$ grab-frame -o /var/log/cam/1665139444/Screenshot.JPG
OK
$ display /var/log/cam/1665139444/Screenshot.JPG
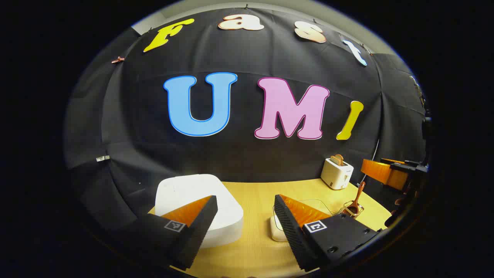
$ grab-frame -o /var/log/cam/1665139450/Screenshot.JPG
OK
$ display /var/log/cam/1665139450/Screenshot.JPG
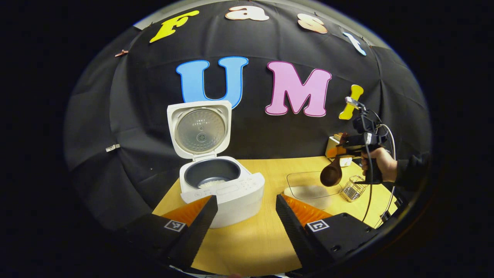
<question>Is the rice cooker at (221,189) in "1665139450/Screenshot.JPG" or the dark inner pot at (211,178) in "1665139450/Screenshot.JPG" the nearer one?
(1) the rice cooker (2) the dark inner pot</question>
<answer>1</answer>
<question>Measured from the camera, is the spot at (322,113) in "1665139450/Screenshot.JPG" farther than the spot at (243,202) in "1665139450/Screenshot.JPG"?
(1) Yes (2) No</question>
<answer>1</answer>
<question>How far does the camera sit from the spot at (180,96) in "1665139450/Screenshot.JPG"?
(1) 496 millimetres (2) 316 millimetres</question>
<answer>1</answer>
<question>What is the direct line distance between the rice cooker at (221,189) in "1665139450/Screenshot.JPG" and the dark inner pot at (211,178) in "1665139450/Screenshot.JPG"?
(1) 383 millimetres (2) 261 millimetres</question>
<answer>2</answer>
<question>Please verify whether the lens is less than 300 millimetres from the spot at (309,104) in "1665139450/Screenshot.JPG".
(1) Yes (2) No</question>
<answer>2</answer>
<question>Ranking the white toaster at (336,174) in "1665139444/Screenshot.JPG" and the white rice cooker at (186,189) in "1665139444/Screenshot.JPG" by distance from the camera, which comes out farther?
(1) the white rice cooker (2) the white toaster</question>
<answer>2</answer>
